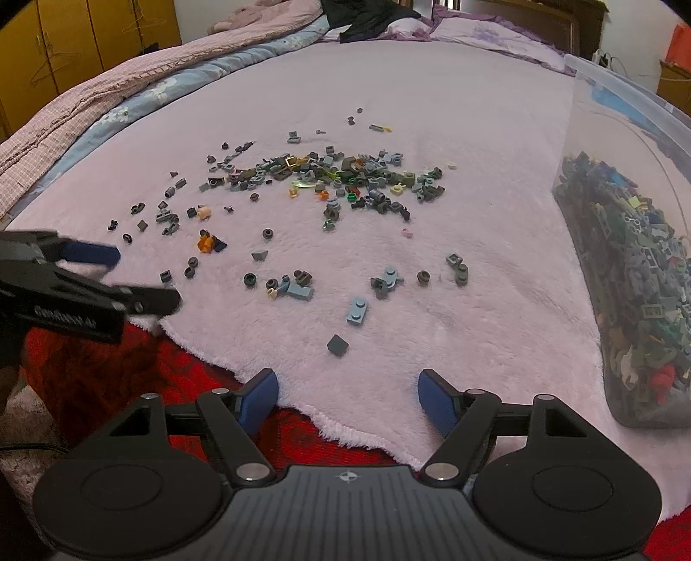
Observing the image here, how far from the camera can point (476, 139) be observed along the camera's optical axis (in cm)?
32.1

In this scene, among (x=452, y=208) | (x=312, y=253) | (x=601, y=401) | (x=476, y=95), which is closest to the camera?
(x=601, y=401)

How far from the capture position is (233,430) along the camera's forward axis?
2.83 inches

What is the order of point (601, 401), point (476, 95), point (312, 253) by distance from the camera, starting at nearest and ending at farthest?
point (601, 401) < point (312, 253) < point (476, 95)

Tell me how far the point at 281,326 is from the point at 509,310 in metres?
0.134

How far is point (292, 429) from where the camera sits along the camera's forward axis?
0.469 feet

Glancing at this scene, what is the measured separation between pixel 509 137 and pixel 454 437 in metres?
0.396

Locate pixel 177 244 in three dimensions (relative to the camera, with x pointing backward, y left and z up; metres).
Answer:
(-0.230, 0.139, 0.046)

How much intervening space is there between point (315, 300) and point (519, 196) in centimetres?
20.4

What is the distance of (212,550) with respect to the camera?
0.111 ft

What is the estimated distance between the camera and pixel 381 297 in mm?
187

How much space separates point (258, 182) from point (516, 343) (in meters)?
0.247

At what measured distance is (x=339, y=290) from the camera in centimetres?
19.1

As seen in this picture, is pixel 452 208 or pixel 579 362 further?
pixel 452 208

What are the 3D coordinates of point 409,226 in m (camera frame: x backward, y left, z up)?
(-0.223, -0.043, 0.053)

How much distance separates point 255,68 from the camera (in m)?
0.774

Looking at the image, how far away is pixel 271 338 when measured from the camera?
0.173 m

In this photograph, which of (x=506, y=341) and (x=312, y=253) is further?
(x=312, y=253)

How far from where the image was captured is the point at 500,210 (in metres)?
0.236

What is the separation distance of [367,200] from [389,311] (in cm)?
10.0

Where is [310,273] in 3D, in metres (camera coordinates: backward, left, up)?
(-0.200, 0.025, 0.017)

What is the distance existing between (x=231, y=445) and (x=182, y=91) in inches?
38.31
